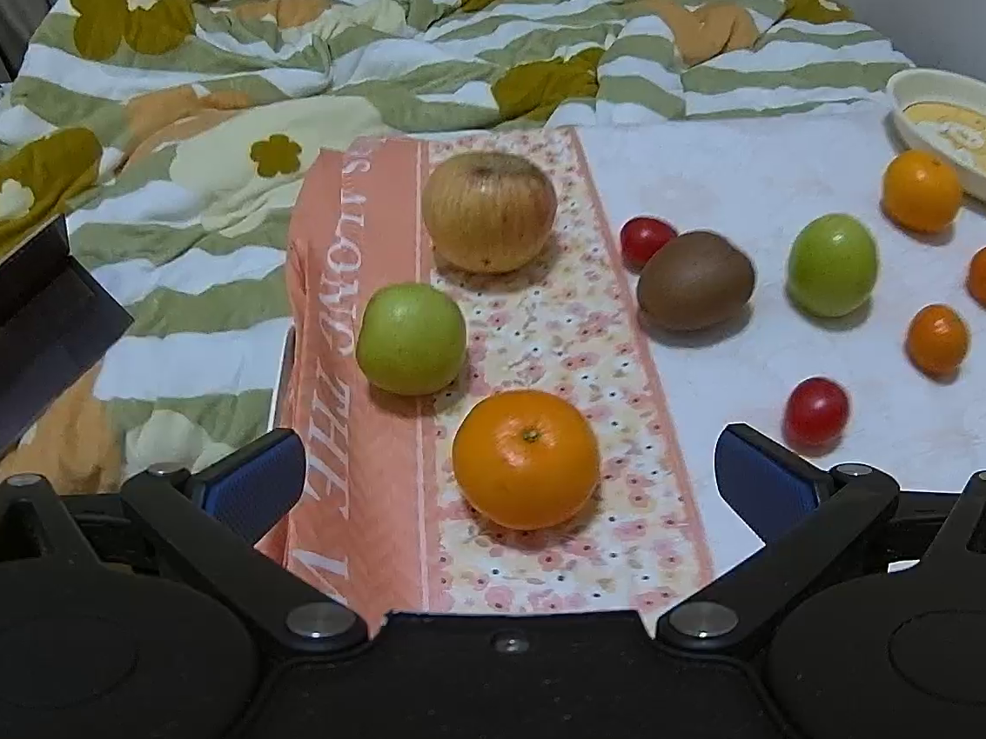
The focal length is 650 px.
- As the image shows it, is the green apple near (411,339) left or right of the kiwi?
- left
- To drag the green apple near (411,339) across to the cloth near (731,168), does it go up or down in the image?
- up
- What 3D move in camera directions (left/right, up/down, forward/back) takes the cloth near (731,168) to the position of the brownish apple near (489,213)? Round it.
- 16 centimeters left, then 5 centimeters down, then 11 centimeters back
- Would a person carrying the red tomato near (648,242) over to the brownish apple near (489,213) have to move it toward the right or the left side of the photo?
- left
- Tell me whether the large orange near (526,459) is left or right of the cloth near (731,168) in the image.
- left
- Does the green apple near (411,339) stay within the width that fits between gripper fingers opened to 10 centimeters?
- yep
